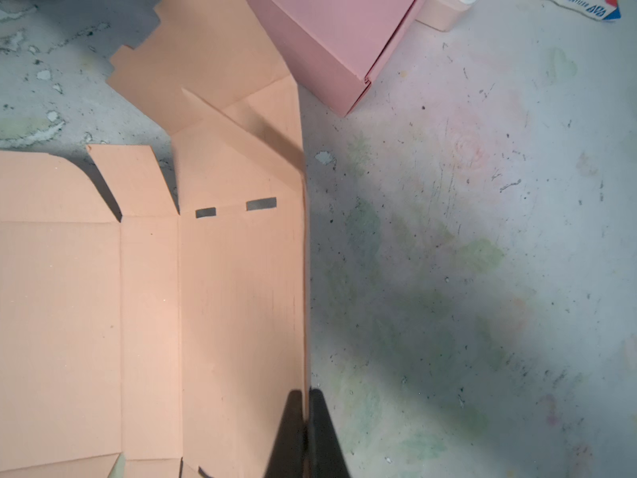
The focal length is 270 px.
**Question:** 89 mm — is pixel (55, 100) closer than that to the camera?
**Answer:** no

**Question:** Of pixel (603, 280) and pixel (426, 302), which has the smaller depth? Answer in a sentence.
**Answer:** Pixel (426, 302) is in front.

**Question:** Compute the depth of pixel (456, 74) in camera coordinates. Use millimeters. Tell me briefly.
**Answer:** 268 mm or so.

